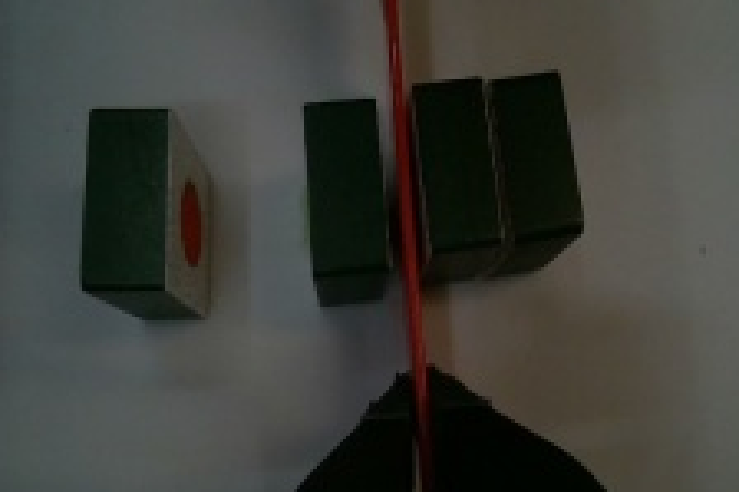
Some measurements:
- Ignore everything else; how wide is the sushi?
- About 16 mm
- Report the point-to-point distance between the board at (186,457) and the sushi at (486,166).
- About 97 mm
